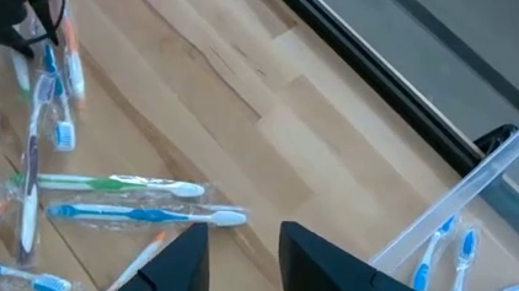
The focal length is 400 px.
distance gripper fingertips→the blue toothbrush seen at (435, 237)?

around 13.7 inches

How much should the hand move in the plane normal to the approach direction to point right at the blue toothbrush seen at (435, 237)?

8.1 inches to the right, then 5.4 inches down

